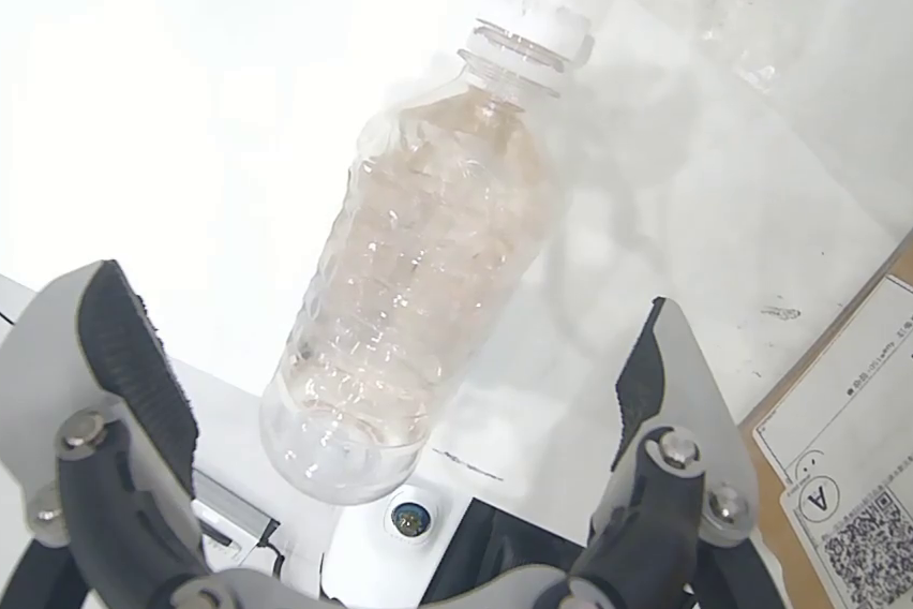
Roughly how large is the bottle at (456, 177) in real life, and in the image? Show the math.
Physical size ≈ 17.5 cm
Opposite edges: (301, 489), (545, 1)
Size in the image = √((545 - 301)² + (489 - 1)²) = 546 px
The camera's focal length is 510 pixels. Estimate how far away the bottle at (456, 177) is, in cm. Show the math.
Depth = focal length · physical size / size in the image = 510 · 17.5 / 546 = 16.3 cm
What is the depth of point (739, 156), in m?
0.168
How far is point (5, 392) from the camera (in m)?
0.087
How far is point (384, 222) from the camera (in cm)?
15.5
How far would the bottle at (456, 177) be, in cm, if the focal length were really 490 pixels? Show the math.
Depth = focal length · physical size / size in the image = 490 · 17.5 / 546 = 15.7 cm
